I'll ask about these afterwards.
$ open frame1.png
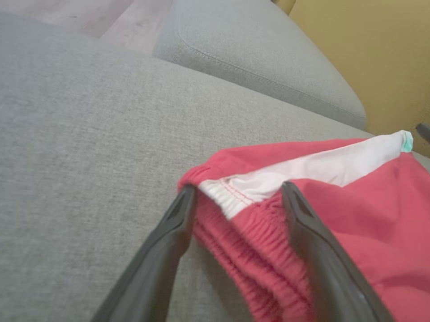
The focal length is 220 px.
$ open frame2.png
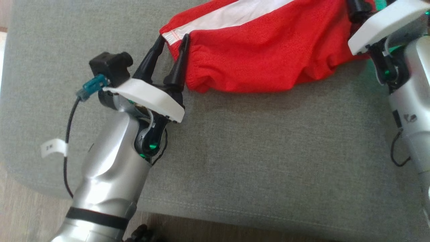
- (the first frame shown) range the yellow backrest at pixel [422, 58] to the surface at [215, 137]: 65.6 centimetres
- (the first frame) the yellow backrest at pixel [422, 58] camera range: 49.3 centimetres
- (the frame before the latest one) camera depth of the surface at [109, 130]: 15.4 centimetres
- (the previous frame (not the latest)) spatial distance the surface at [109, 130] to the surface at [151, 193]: 5.7 centimetres
